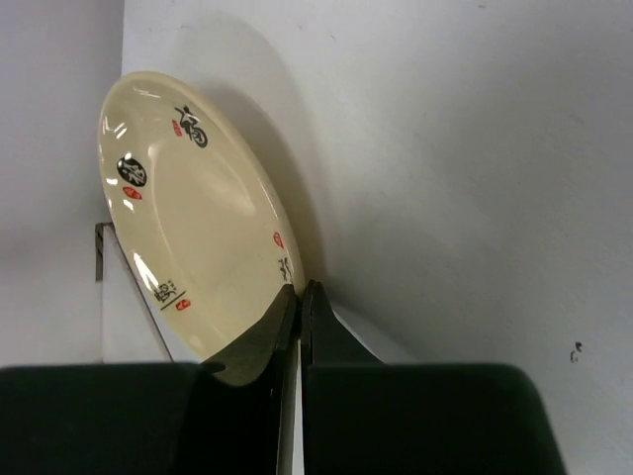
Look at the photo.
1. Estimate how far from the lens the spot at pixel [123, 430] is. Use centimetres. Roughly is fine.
Roughly 3 centimetres.
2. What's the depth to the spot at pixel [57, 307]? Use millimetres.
Roughly 467 millimetres.
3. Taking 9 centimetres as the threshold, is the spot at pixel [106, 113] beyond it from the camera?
yes
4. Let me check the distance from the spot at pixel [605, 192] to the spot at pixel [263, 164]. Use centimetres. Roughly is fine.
The distance is about 12 centimetres.
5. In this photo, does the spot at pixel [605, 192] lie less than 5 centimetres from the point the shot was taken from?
no
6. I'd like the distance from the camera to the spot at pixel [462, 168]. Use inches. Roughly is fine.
4 inches or so.
